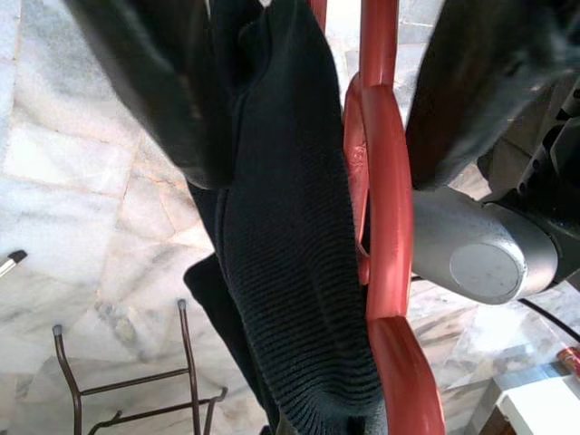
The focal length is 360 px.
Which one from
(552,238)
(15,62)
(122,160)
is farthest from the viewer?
(122,160)

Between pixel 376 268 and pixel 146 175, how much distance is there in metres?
0.893

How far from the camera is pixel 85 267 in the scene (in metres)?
1.005

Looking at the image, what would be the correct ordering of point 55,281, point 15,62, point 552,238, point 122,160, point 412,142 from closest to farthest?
point 412,142, point 552,238, point 15,62, point 122,160, point 55,281

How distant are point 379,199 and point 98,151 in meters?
0.888

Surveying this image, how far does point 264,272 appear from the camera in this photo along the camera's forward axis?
9.6cm

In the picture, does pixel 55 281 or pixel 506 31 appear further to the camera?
pixel 55 281

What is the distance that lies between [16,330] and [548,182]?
53.93 inches

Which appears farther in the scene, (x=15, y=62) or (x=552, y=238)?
(x=15, y=62)

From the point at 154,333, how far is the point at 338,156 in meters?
1.300

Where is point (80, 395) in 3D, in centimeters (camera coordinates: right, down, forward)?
(-66.6, 55.2, 113.8)

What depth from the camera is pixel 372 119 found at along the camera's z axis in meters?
0.083

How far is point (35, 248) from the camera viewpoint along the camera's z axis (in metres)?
0.940

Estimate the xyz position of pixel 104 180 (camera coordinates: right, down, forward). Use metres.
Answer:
(-0.446, -0.100, 0.867)

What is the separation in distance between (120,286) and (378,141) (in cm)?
114.3

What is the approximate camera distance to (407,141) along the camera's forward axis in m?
0.087

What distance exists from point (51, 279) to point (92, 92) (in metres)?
0.569

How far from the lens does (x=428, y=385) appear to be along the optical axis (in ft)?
0.218

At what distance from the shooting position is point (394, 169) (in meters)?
0.078

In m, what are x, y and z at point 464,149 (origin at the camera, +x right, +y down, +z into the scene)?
(0.038, -0.016, 0.078)

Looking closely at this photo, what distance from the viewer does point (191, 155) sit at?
2.98 inches

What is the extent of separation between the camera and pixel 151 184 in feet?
2.938
